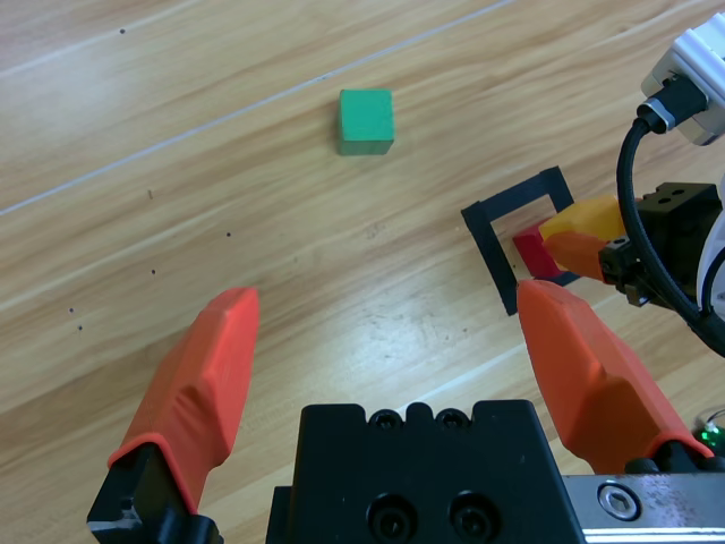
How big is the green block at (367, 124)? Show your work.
True size ≈ 5.0 cm
Edges: (367, 90), (367, 154)
Size in the image = 154 − 90 = 64 px
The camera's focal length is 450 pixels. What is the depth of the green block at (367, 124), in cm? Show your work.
Depth = focal length × true size / size in the image = 450 × 5.0 / 64 = 35.2 cm
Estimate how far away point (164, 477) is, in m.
0.08
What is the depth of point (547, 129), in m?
0.40
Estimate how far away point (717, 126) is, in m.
0.19
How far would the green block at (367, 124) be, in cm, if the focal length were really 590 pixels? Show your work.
Depth = focal length × true size / size in the image = 590 × 5.0 / 64 = 46.1 cm
